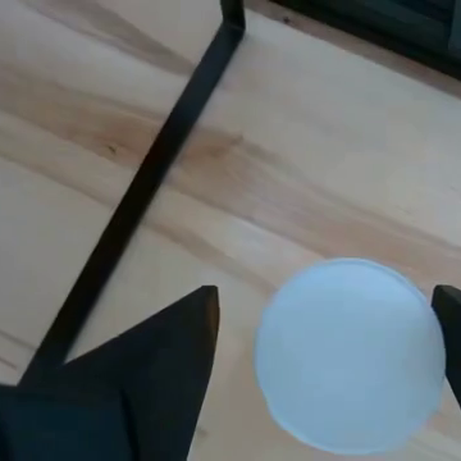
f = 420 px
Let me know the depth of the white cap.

approx. 10.2 cm

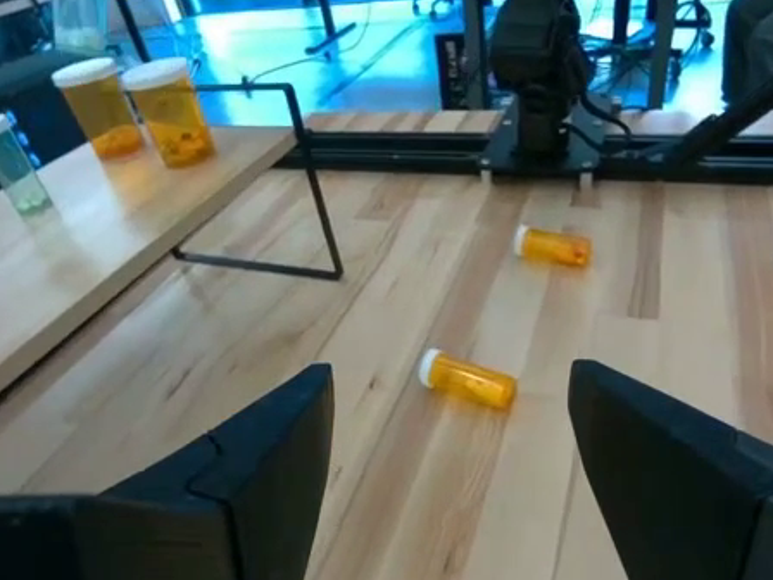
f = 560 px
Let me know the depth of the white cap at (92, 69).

approx. 41.4 cm

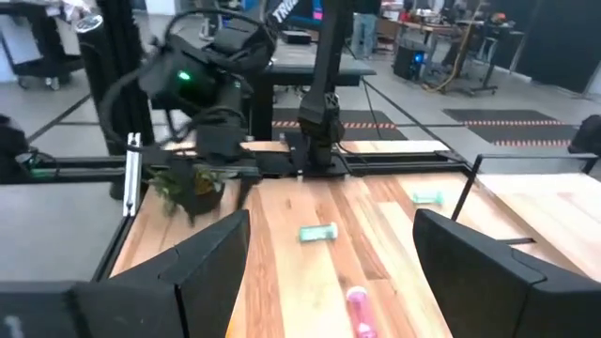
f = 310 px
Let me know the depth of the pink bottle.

approx. 40.3 cm

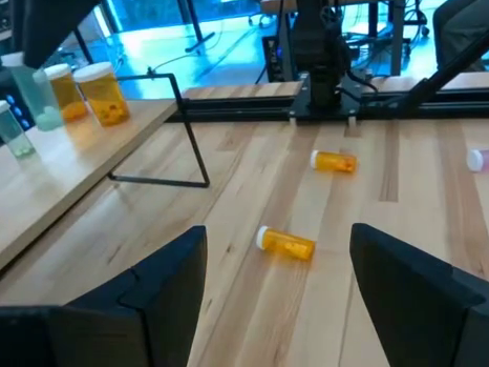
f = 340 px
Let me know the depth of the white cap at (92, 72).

approx. 38.9 cm

